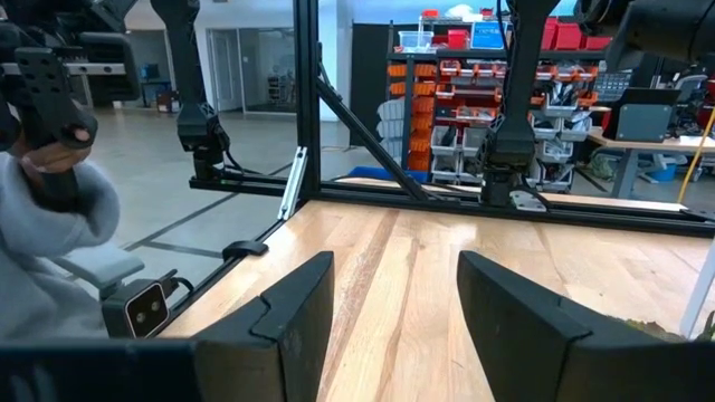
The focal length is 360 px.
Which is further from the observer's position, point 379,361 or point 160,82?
point 160,82

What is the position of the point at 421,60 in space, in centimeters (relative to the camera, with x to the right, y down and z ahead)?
(43.9, -99.5, 252.2)

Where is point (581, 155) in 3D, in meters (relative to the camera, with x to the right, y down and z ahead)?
(1.299, -0.277, 2.098)

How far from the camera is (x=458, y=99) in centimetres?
232.9

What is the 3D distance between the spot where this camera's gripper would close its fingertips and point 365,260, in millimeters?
401

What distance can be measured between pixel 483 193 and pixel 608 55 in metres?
0.384

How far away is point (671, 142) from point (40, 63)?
249.5 cm

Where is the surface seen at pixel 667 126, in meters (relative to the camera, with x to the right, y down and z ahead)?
(1.619, -0.402, 1.881)

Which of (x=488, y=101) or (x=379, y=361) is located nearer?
(x=379, y=361)

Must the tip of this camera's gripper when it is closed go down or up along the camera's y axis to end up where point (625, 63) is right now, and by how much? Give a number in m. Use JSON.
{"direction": "up", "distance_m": 0.138}

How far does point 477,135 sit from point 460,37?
632 mm

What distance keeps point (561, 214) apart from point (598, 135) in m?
1.794

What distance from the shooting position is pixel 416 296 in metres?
0.425

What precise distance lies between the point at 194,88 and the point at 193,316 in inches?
18.89

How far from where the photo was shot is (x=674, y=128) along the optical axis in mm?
2083

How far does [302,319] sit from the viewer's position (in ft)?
0.231

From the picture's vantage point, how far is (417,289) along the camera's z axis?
438mm

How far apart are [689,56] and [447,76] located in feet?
7.385

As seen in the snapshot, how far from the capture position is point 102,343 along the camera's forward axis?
1.40 inches

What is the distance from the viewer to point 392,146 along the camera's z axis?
9.374 ft

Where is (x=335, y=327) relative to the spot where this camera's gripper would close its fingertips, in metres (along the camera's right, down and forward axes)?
(-0.034, 0.110, 0.263)

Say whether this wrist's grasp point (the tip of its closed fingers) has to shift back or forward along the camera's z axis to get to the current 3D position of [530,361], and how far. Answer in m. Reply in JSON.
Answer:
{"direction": "back", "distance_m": 0.040}

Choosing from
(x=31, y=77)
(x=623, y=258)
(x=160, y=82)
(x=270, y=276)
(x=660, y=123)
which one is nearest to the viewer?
(x=31, y=77)

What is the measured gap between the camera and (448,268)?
48.8 cm

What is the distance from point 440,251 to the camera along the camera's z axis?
0.534m

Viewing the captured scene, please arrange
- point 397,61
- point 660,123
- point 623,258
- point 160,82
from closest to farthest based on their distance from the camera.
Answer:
1. point 623,258
2. point 660,123
3. point 397,61
4. point 160,82
